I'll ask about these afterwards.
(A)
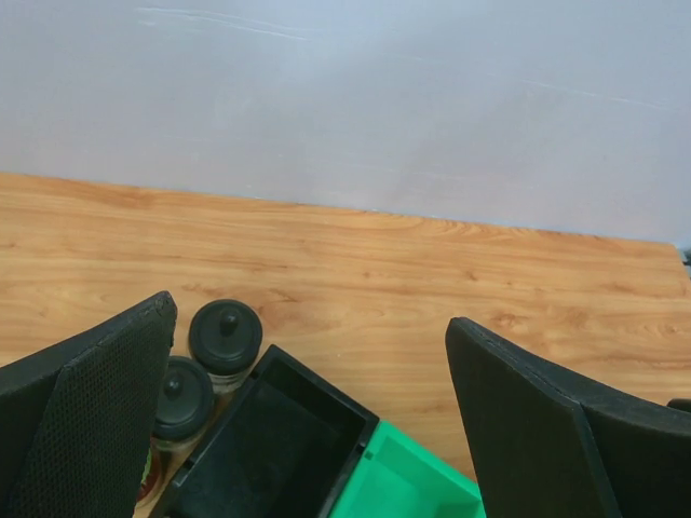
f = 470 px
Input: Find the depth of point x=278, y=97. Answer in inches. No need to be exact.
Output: 18 inches
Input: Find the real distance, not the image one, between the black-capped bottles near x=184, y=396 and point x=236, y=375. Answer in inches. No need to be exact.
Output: 2 inches
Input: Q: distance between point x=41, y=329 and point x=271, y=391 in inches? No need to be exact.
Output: 9 inches
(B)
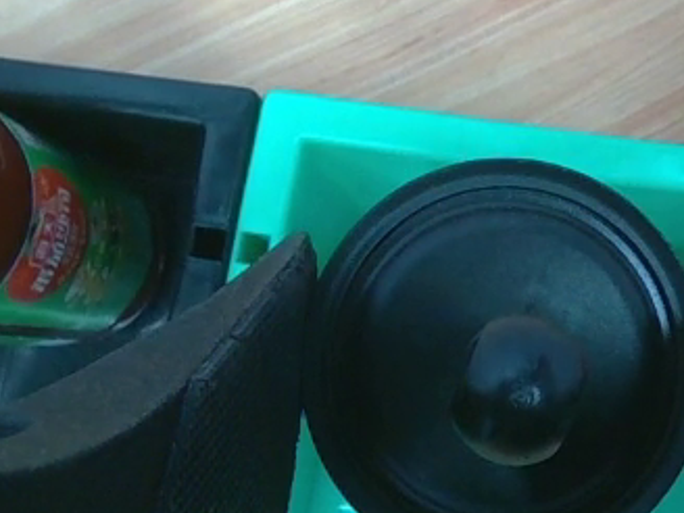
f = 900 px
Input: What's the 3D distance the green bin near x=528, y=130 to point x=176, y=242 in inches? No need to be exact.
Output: 5 inches
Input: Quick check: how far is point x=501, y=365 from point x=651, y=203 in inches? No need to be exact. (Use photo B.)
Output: 4 inches
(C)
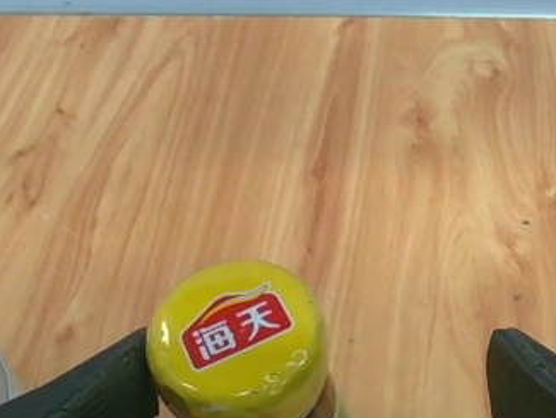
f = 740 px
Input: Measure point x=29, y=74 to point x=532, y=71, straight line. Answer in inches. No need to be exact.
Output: 13 inches
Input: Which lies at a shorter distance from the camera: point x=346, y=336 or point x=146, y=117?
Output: point x=346, y=336
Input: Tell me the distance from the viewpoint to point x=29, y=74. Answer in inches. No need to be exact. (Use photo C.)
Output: 20 inches
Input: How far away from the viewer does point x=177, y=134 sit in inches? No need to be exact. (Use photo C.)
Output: 18 inches
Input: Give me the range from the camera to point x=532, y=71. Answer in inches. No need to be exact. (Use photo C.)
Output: 18 inches
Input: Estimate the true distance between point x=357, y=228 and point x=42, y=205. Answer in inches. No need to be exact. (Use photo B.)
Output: 4 inches
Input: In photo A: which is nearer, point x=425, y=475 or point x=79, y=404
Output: point x=79, y=404
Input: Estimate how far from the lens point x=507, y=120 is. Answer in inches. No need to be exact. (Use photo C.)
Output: 17 inches
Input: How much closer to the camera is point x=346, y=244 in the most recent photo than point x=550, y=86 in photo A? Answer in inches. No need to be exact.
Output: 4 inches
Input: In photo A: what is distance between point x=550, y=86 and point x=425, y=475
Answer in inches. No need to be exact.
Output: 16 inches
